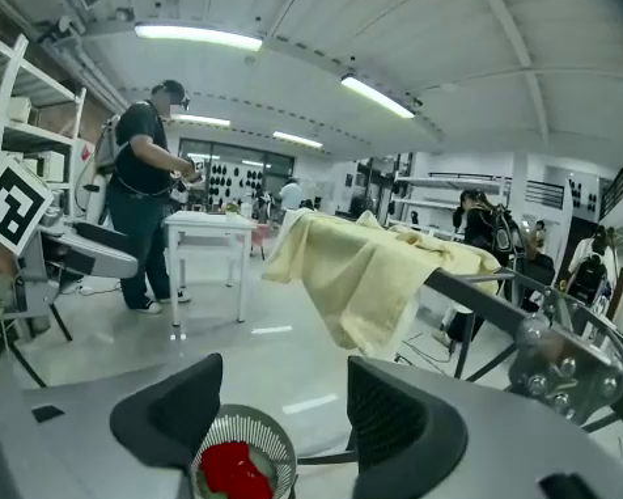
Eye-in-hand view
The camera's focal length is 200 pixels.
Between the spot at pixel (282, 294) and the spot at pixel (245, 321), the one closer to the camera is the spot at pixel (245, 321).
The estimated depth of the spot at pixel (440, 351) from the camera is 1.50 m.
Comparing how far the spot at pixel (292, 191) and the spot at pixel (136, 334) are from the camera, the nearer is the spot at pixel (136, 334).
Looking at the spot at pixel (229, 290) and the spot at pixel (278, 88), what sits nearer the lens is the spot at pixel (229, 290).
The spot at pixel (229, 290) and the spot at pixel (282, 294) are 0.57 m apart.
